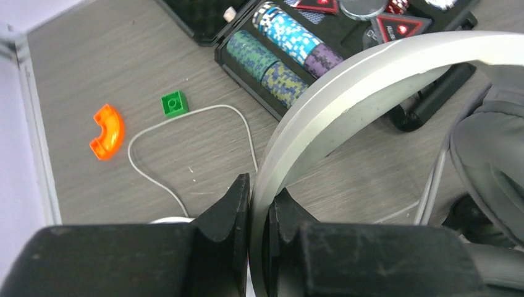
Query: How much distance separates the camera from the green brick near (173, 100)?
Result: around 40.4 cm
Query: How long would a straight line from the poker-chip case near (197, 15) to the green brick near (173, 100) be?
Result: around 12.5 cm
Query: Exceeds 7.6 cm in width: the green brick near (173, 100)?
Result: no
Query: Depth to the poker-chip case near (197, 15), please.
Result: around 35.9 cm
